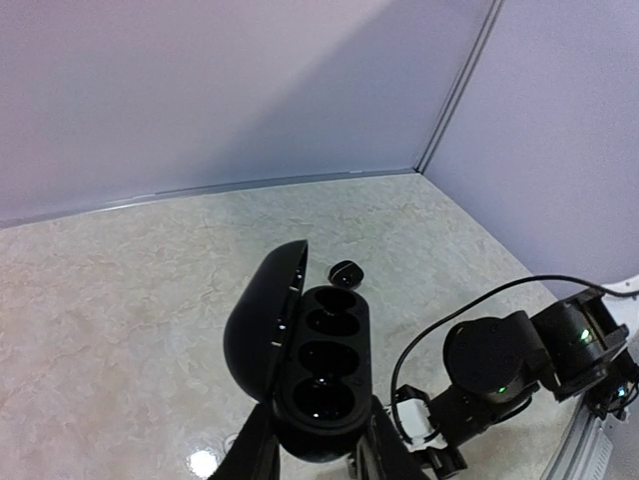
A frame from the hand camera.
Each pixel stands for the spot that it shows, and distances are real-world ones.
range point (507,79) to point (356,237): 625 mm
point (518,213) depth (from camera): 811 mm
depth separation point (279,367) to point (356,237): 555 mm
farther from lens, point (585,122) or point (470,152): point (470,152)
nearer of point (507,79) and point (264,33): point (264,33)
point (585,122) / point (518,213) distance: 308 mm
